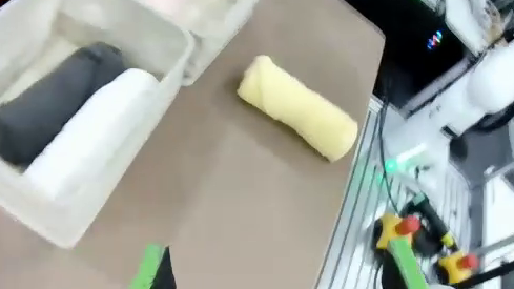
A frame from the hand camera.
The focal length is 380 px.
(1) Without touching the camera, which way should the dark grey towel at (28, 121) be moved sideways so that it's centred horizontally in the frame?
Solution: right
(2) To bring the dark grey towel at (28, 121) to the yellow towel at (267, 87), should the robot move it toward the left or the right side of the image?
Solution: right
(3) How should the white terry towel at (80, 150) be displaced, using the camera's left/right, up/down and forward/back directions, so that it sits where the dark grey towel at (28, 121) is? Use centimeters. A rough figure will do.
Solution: left 7 centimeters; up 3 centimeters; back 0 centimeters
